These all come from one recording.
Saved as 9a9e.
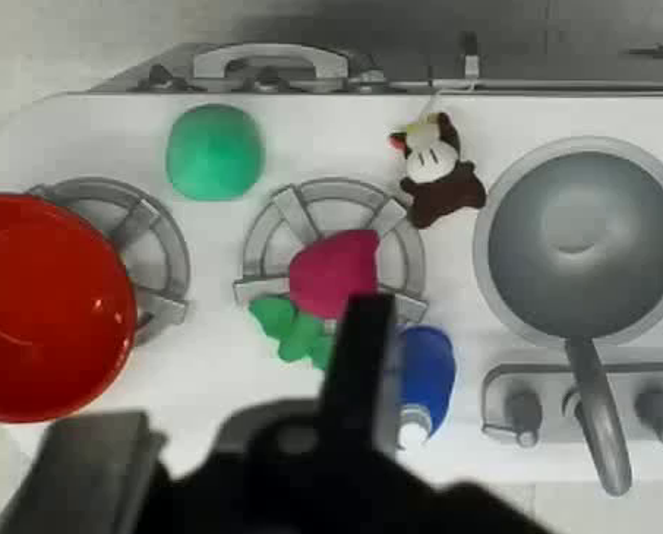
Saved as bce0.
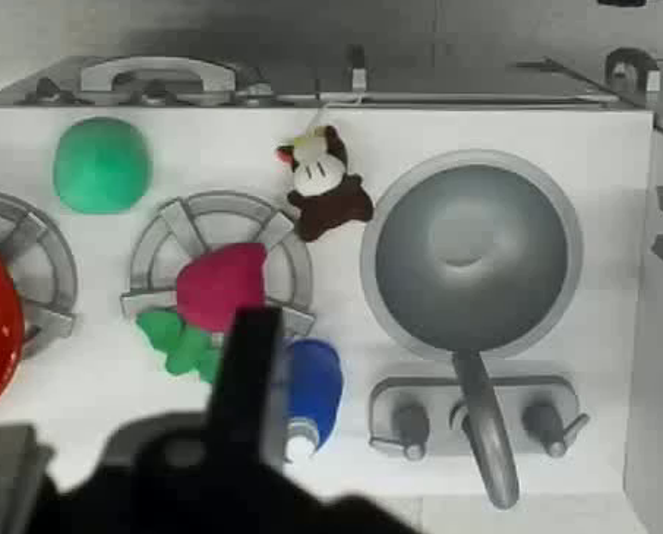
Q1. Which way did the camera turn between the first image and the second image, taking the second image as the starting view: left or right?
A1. left

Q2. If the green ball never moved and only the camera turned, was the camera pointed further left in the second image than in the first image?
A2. no

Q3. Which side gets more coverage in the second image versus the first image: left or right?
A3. right

